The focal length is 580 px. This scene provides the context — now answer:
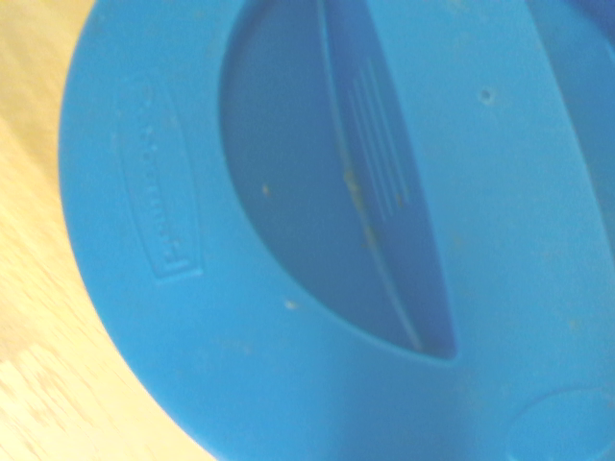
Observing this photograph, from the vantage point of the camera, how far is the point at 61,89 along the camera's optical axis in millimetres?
323

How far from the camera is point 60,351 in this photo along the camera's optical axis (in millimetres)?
372

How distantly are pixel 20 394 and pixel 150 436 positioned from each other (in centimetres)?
9.3

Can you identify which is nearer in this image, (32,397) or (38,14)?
(38,14)

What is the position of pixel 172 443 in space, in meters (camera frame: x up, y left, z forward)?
(-0.158, 0.098, 0.424)

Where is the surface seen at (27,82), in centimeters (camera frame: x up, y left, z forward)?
(7.7, 15.1, 31.6)

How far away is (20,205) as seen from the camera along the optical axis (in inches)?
13.22

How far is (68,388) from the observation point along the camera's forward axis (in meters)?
0.38

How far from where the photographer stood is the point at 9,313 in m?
0.35

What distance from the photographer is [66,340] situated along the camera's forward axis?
37.2 cm

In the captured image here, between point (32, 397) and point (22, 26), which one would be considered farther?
point (32, 397)

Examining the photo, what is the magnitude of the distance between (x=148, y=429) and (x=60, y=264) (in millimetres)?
139

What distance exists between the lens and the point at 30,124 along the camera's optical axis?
12.73 inches

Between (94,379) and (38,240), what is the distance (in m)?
0.10

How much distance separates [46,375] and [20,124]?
0.523 ft

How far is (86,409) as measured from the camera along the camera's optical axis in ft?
1.28

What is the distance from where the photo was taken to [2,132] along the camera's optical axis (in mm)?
320

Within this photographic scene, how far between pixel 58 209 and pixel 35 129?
0.05m

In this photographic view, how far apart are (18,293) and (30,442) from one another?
10.6 cm

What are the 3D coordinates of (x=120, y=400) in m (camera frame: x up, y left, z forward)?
(-0.119, 0.128, 0.398)
